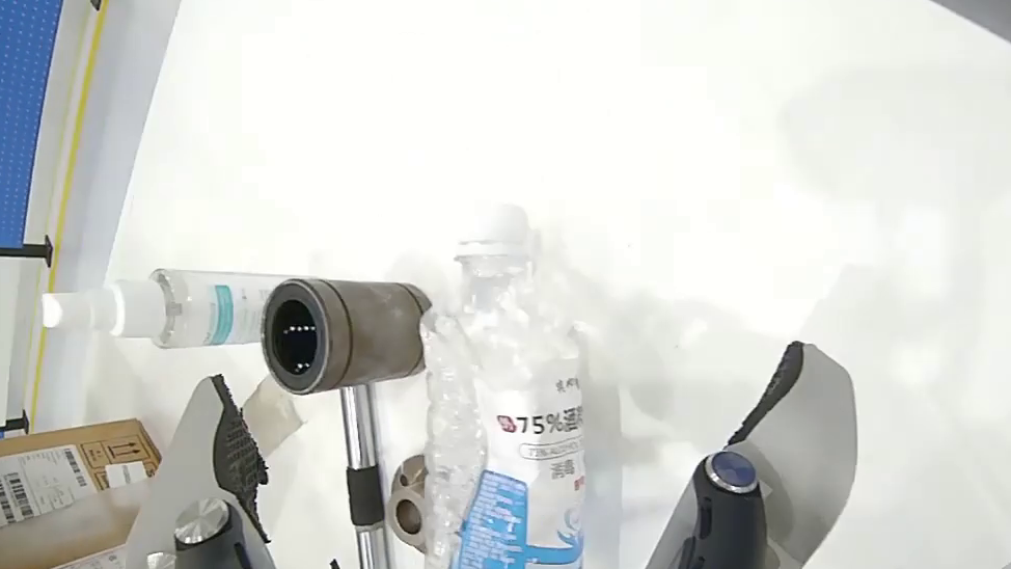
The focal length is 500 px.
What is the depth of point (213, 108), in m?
0.384
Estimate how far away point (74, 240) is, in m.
2.451
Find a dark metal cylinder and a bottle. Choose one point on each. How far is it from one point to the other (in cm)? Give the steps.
Dark metal cylinder: pixel (330, 335), depth ≈ 21.0 cm
Bottle: pixel (179, 308), depth ≈ 23.3 cm
Difference across the image ≈ 7.8 cm
Depth difference = 23.3 - 21.0 = 2.3 cm
Distance = √(difference across the image² + depth difference²) = √(7.8² + 2.3²) = 8.1 cm
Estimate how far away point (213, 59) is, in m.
0.381
